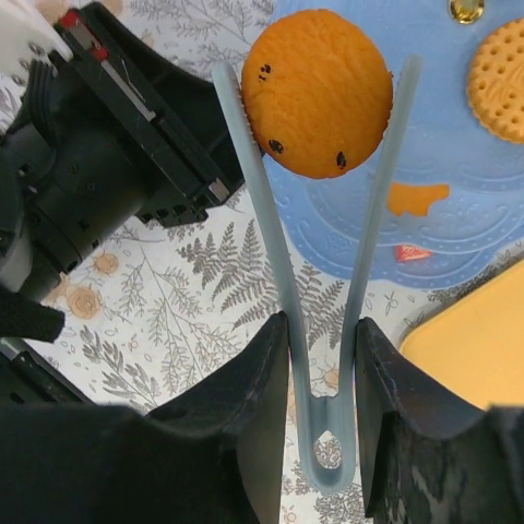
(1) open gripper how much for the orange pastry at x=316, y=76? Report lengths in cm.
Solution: 4.1
